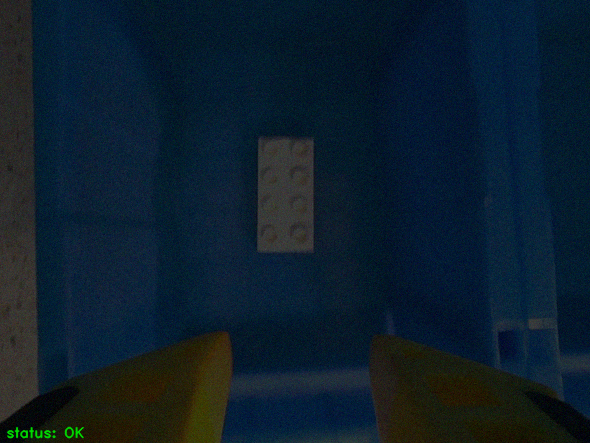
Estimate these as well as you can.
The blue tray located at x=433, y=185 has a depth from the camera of 15 centimetres.
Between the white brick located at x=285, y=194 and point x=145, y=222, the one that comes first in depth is point x=145, y=222.
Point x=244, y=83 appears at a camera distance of 22 centimetres.
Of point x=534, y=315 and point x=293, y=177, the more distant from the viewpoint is point x=293, y=177.
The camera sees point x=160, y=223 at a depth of 19 centimetres.
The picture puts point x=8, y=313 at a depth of 22 centimetres.
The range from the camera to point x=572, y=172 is 23 centimetres.
